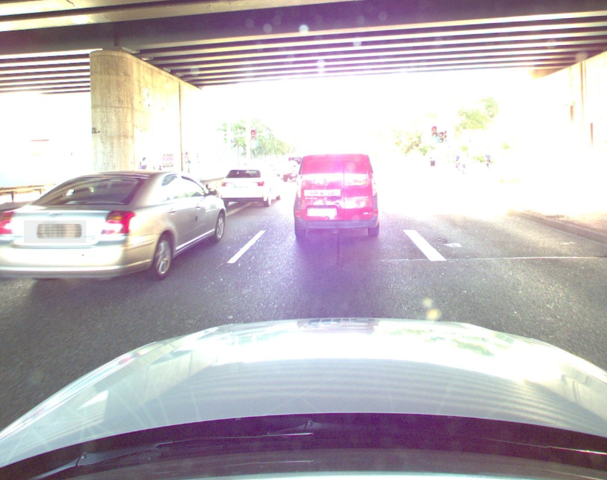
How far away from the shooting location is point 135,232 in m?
5.11

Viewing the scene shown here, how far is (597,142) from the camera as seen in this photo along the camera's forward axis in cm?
1257

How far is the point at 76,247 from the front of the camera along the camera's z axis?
484 cm

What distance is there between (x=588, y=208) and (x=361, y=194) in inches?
265

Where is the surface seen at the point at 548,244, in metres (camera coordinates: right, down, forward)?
(4.46, 0.07, 7.32)

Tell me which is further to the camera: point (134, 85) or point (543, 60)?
point (543, 60)

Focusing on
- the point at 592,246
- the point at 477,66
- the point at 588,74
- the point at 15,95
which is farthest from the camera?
the point at 15,95

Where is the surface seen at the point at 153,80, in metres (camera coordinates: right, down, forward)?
(-5.17, -5.43, 13.93)

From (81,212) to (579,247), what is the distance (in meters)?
7.53

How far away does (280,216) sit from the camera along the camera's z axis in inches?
470

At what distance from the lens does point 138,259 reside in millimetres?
5150

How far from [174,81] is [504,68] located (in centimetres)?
1368

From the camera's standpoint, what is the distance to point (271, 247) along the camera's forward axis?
7.75 meters

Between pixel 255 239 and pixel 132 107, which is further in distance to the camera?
pixel 132 107

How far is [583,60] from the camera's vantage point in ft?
41.7

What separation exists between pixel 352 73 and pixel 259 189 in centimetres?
713

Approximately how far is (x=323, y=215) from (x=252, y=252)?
1.54 m

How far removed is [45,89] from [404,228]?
778 inches

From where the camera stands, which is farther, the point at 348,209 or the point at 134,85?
the point at 134,85

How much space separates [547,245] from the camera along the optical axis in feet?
23.4

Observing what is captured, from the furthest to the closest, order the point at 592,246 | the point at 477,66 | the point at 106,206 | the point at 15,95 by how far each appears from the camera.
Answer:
the point at 15,95, the point at 477,66, the point at 592,246, the point at 106,206

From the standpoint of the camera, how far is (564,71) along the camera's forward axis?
45.5 feet

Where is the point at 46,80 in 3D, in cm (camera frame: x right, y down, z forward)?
(-1105, -681, 1781)
